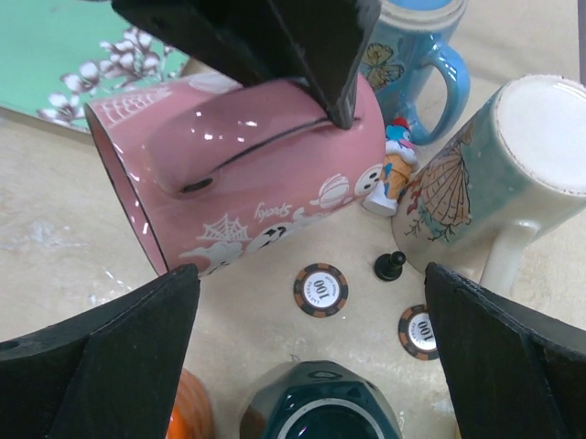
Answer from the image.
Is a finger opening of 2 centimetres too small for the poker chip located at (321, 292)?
yes
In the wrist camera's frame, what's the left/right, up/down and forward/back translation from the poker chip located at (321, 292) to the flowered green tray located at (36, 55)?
23.8 centimetres left; 19.1 centimetres up; 3.7 centimetres forward
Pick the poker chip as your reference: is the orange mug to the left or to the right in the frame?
left
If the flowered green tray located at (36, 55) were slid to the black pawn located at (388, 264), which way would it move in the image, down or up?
down
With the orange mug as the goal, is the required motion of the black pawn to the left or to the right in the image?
left
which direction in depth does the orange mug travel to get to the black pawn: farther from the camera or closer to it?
farther
